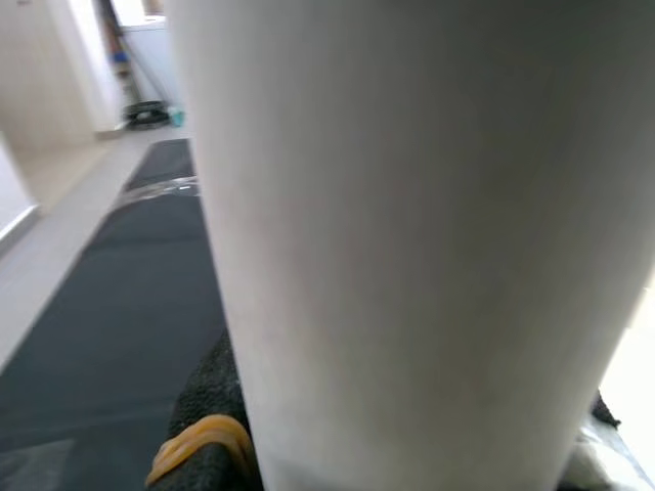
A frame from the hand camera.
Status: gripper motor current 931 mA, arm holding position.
Pick the farther one: the spot at (637, 471) or the spot at (224, 49). -> spot at (637, 471)
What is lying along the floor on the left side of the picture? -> It is a long, dark strip of mat or sheet covering the floor.
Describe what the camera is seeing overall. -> A large, smooth, pale grey surface fills much of the view, close to the camera and blurry. To its left, a long dark strip of covering runs along a light floor toward a bright area with some items against the wall. A dark, rough-textured piece with a yellowish band pokes in at the bottom.
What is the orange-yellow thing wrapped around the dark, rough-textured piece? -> A stretchy-looking band, like a rubber band
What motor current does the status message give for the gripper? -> 931 mA
